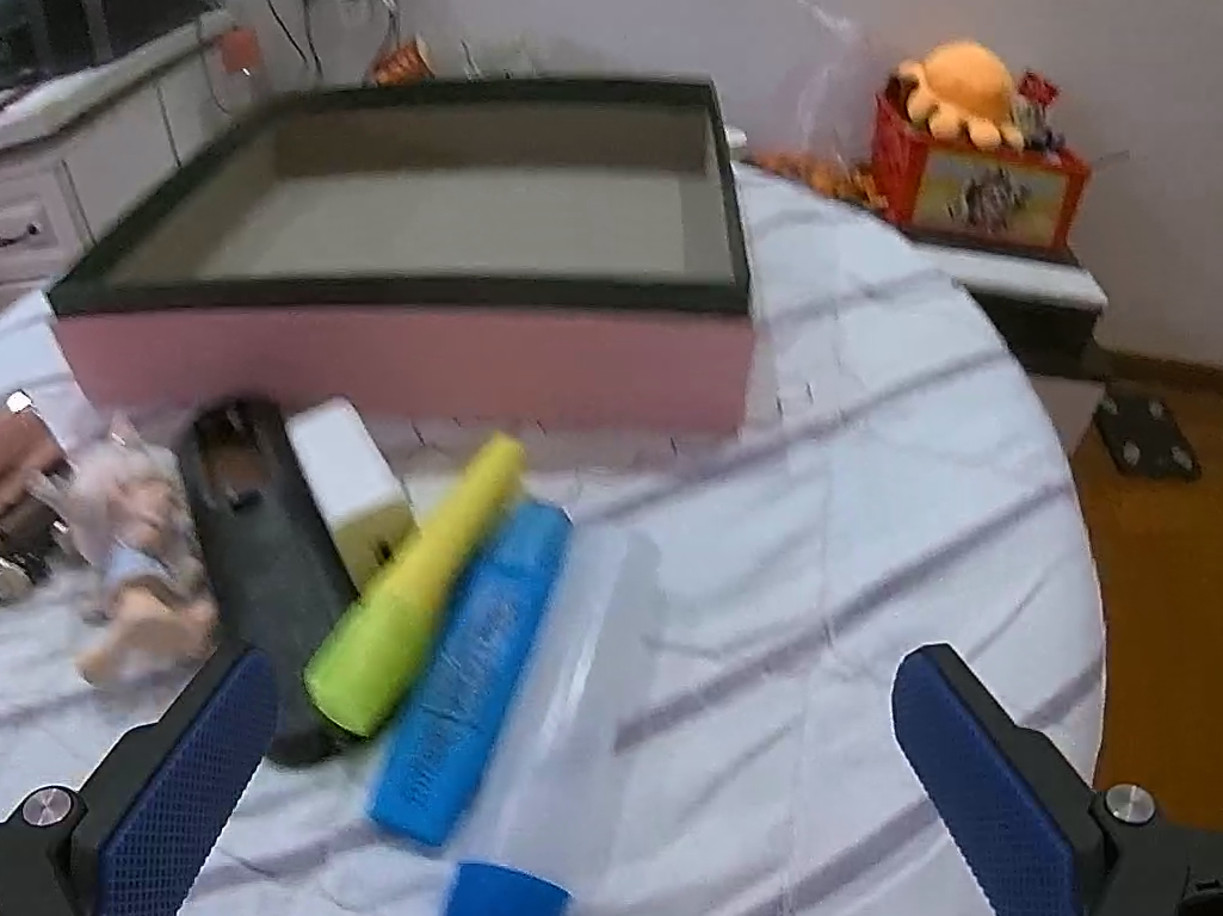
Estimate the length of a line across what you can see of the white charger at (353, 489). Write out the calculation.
True size: about 2.3 cm
Endpoints: (317, 506), (391, 472)
Size in pixels = sqrt((391 - 317)^2 + (506 - 472)^2) = 81 px
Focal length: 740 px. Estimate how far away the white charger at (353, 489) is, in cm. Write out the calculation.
Depth = focal length * true size / size in pixels = 740 * 2.3 / 81 = 21.0 cm
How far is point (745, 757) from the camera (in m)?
0.168
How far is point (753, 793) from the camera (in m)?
0.160
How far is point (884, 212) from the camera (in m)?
1.046
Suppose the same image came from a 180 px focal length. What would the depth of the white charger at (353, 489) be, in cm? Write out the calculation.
Depth = focal length * true size / size in pixels = 180 * 2.3 / 81 = 5.1 cm
